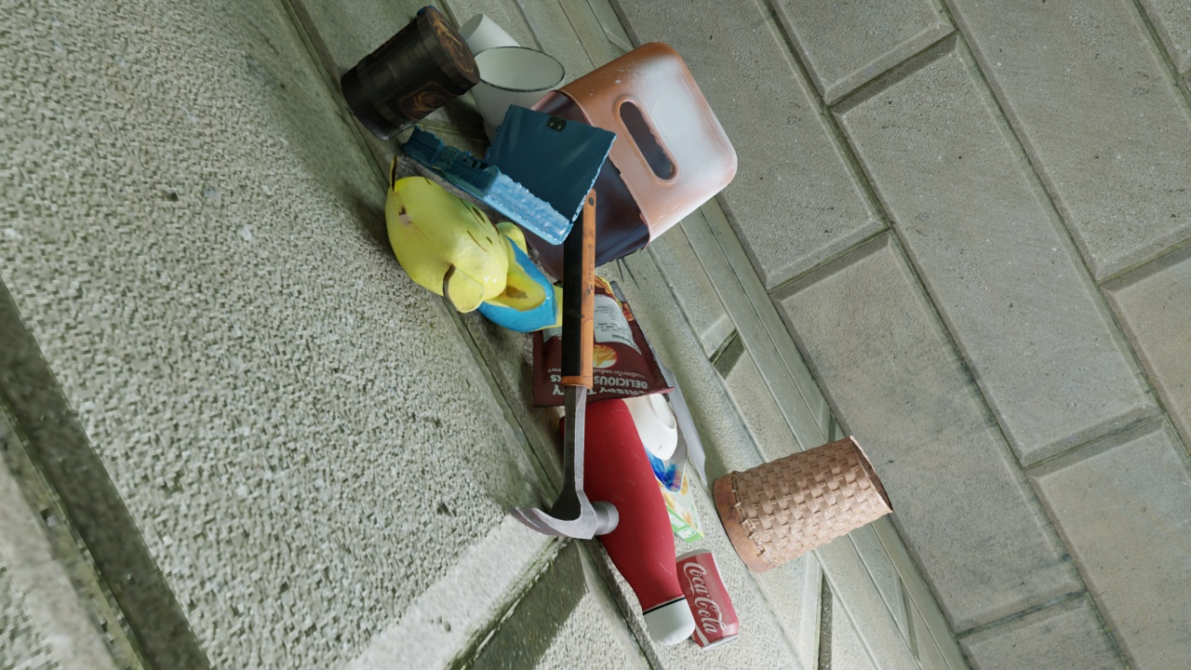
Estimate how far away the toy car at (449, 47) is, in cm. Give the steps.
Opposite edges: (425, 6), (470, 87)
Real size ≈ 11.6 cm
Size in the image = sqrt((470 - 425)^2 + (87 - 6)^2) = 93 px
Focal length ≈ 850 px
Depth = focal length * real size / size in the image = 850 * 11.6 / 93 = 106.0 cm
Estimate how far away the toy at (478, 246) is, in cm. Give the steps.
Opposite edges: (384, 210), (562, 310)
Real size ≈ 18.6 cm
Size in the image = sqrt((562 - 384)^2 + (310 - 210)^2) = 204 px
Depth = focal length * real size / size in the image = 850 * 18.6 / 204 = 77.5 cm
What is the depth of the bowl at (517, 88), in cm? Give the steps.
Opposite edges: (473, 87), (559, 87)
Real size ≈ 10.5 cm
Size in the image = 559 - 473 = 86 px
Depth = focal length * real size / size in the image = 850 * 10.5 / 86 = 103.8 cm
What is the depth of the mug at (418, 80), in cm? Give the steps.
Opposite edges: (358, 120), (461, 35)
Real size ≈ 13.0 cm
Size in the image = sqrt((461 - 358)^2 + (120 - 35)^2) = 134 px
Depth = focal length * real size / size in the image = 850 * 13.0 / 134 = 82.5 cm
